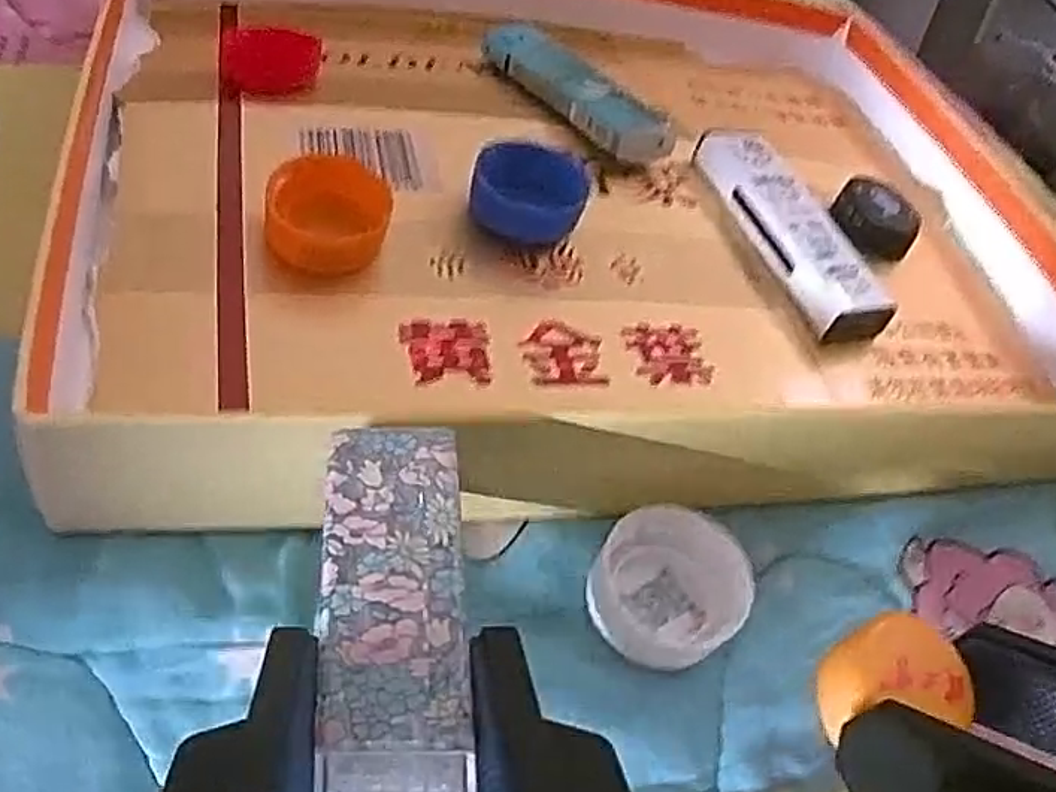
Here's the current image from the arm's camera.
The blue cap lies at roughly 231 mm from the camera.
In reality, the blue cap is 30 mm wide.
